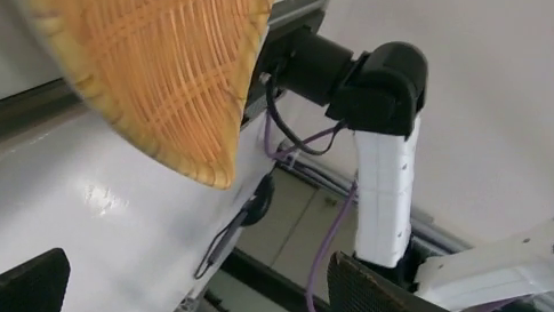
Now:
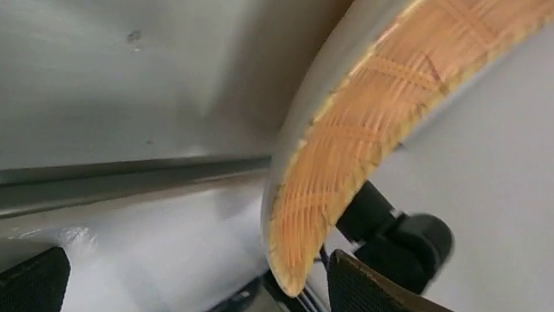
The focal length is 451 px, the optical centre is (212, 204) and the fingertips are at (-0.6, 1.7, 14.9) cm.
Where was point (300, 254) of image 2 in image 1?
[217, 142]
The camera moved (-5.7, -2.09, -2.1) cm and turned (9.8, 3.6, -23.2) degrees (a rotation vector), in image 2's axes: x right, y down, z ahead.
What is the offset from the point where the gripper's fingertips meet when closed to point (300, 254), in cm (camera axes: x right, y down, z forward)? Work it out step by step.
In image 1: (217, 142)
Lens distortion: small
Corrected for the turn = (217, 142) rotated by (-9.8, -3.6, 23.2) degrees = (198, 219)
Shift in x = 198 - 300 = -102 px
Pixels from centre = 198 - 212 = -14 px
Depth = (focal length * move right - pixels from centre * move ahead) / shift = (451 * (-5.7) - (-14) * (-2.1)) / (-102) = (-2570.7 - 29.4) / (-102) = -2600.1 / (-102) = 25.5 cm
Right of the camera = (x - centre x) * depth / focal length = (300 - 212) * 25.5 / 451 = 5.0 cm
Down from the camera = (y - centre y) * depth / focal length = (254 - 204) * 25.5 / 451 = 2.8 cm
Offset = (right, down, depth) - fingertips = (5.0, 2.8, 25.5) - (-0.6, 1.7, 14.9) = (5.6, 1.1, 10.6) cm
Is that point where the fingertips would close? no
